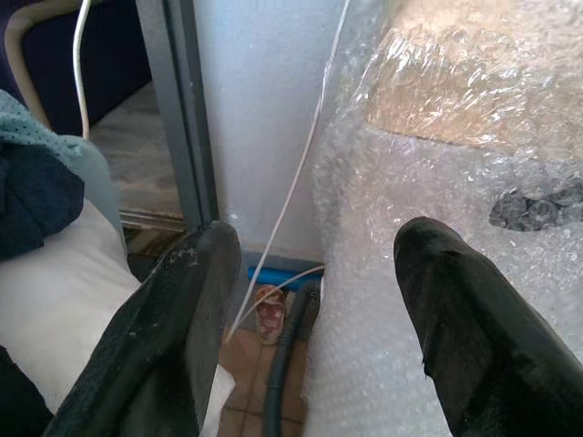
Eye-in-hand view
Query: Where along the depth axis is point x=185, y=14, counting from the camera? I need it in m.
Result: 0.676 m
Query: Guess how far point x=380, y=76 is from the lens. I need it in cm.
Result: 15.4 cm
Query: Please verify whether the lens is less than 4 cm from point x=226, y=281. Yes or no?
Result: no
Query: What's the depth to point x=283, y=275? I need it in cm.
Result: 101.1 cm
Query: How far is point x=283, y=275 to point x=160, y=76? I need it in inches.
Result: 22.5 in
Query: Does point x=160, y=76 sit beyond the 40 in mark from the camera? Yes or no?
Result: no
